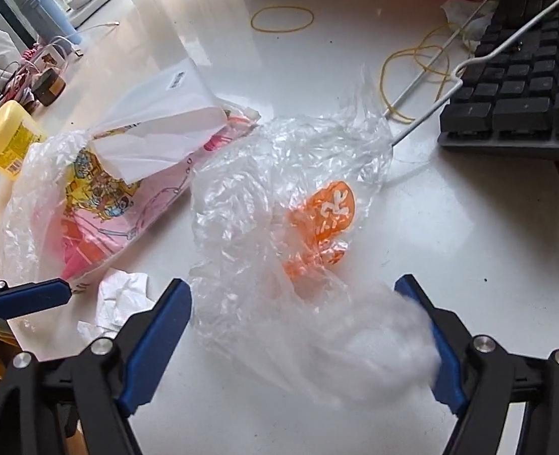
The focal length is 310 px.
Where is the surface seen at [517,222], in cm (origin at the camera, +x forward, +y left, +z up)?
(14.0, -13.8, 0.0)

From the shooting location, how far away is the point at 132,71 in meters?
0.299

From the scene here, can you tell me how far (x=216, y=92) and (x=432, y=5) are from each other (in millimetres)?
240

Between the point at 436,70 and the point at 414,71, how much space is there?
0.71 inches

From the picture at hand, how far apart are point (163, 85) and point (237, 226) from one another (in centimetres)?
17.9

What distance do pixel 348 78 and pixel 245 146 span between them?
0.390ft

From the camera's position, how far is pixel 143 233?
189 mm

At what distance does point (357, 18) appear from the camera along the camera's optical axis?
0.240 m

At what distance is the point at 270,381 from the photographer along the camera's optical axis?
14.4cm

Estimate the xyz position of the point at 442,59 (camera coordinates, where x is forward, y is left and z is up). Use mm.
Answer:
(197, -132, 134)

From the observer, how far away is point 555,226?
131 mm

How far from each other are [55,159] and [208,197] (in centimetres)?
16.3

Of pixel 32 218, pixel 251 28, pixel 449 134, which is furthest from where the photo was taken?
pixel 251 28

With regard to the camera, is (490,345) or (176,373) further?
(176,373)

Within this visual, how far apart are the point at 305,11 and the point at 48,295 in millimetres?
335

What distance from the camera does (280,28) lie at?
10.19 inches

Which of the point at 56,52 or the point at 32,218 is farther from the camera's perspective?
the point at 56,52

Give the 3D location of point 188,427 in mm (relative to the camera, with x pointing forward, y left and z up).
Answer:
(143, 52, -114)

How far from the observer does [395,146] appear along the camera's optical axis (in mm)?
179

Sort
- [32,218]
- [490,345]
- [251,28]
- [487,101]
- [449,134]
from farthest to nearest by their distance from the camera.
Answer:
[251,28] → [32,218] → [449,134] → [487,101] → [490,345]

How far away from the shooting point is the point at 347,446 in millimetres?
122

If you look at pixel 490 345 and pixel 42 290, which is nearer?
pixel 490 345

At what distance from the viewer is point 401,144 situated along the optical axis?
17.8cm
